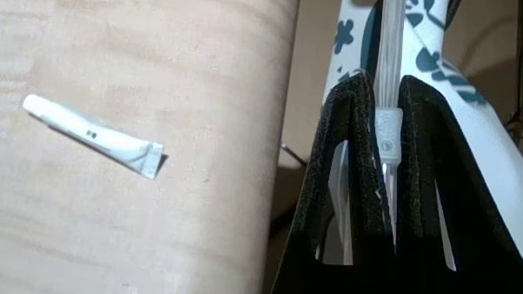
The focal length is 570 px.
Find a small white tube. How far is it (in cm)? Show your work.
Position in the image: (135, 151)
Edges: (26, 96), (159, 163)
Span in the image = sqrt((159 - 26)**2 + (163 - 96)**2) = 149 px
Physical span ~ 7.5 cm
Depth = focal length * physical span / span in the image = 570 * 7.5 / 149 = 28.7 cm
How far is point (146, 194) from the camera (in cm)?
27.9
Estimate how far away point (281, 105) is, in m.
0.329
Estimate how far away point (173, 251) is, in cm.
27.1
